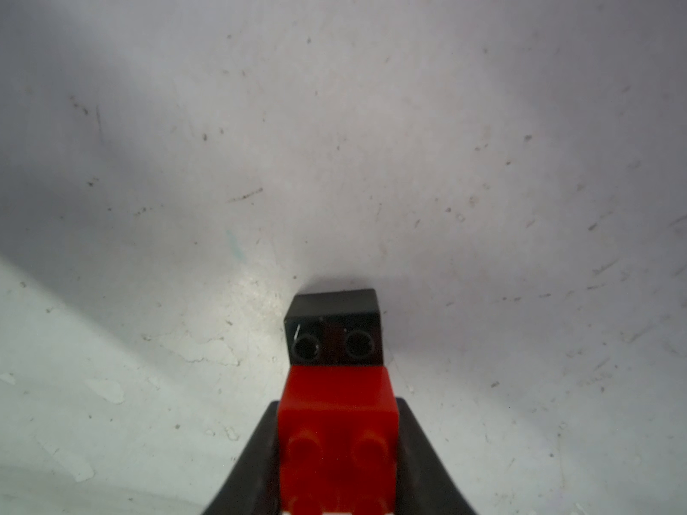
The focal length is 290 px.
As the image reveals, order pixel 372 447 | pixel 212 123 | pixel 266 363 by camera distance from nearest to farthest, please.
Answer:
1. pixel 372 447
2. pixel 212 123
3. pixel 266 363

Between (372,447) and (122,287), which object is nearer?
(372,447)

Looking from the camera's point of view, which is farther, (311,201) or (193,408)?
(193,408)

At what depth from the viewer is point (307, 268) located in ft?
0.355

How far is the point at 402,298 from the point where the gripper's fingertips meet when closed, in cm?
4.5

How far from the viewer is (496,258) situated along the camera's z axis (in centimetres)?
10.7

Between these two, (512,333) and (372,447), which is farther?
(512,333)

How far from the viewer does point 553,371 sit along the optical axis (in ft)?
0.388

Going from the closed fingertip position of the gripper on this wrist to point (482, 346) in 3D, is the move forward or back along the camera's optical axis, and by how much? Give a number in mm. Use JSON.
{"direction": "forward", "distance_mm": 20}

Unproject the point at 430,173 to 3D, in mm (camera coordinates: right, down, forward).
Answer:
(29, -27, 99)

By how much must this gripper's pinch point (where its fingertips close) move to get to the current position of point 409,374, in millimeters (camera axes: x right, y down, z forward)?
(29, -5, 24)

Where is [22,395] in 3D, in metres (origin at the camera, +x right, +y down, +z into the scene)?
(-0.143, 0.057, 0.124)

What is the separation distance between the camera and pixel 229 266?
4.26 inches

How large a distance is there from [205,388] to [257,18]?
0.130 meters

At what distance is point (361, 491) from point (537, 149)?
4.33 inches

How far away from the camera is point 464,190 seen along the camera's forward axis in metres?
0.100

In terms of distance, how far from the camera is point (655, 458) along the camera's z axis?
12.8cm

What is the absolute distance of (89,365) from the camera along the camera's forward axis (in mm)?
120

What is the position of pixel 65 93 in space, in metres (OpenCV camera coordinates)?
(-0.094, -0.051, 0.093)

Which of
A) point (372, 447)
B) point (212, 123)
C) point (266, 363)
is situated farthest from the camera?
point (266, 363)

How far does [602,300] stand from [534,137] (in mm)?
63

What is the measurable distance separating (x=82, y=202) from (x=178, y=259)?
39 millimetres

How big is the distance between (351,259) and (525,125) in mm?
70

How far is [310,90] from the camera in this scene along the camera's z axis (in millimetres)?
92

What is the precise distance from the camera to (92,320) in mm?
114

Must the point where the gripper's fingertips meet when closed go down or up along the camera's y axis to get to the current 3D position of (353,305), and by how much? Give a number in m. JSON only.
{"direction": "up", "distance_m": 0.034}

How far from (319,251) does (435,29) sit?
0.245ft
